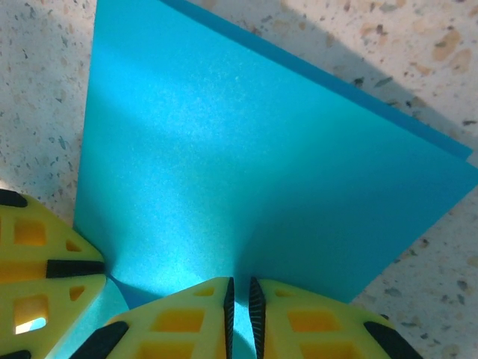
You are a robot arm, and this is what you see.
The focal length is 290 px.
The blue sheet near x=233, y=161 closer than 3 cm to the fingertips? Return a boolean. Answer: false
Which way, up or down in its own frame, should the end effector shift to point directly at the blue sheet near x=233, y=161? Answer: up
